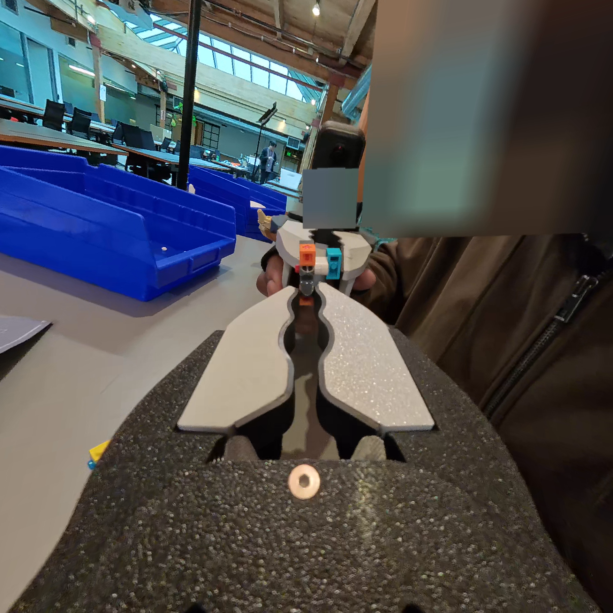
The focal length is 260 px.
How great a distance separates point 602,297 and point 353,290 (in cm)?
15.1

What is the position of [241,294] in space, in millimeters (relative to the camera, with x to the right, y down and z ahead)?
(-98, -18, 387)

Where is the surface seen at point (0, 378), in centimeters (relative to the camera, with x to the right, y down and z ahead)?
(-20.9, 4.9, 17.6)

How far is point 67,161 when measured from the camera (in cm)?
41.7

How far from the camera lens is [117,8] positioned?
415.3 centimetres

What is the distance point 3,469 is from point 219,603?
0.182 meters

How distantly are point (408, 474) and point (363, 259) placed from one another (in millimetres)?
139

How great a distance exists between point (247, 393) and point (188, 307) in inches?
10.92

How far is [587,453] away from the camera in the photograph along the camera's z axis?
0.508 feet

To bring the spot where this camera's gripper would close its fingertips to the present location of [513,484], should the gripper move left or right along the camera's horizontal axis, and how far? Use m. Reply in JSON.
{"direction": "right", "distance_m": 0.043}

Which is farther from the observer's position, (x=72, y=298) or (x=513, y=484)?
(x=72, y=298)

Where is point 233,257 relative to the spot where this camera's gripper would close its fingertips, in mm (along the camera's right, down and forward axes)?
(-148, -90, 378)

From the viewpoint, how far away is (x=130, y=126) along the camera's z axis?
3875 millimetres

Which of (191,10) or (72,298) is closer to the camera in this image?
(72,298)

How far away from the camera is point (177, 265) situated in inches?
11.89

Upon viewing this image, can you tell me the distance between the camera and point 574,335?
0.543ft

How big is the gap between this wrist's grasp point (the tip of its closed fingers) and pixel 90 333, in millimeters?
219

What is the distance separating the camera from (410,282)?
0.401 metres

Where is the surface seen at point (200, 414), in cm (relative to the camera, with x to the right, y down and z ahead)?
(-2.7, 2.8, 6.6)

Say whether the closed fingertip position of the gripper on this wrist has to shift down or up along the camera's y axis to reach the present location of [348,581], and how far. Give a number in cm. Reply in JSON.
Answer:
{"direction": "down", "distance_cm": 5.1}

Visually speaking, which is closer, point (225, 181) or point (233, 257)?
point (233, 257)

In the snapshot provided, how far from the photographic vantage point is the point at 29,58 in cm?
491.7

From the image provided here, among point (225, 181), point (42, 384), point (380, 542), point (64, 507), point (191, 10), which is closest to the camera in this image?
point (380, 542)

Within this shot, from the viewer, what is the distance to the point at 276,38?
15.487ft

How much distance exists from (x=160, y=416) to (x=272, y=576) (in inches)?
1.72

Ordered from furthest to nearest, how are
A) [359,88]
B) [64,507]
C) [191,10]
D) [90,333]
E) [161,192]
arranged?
[359,88] > [191,10] > [161,192] > [90,333] > [64,507]

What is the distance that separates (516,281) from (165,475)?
0.879 ft
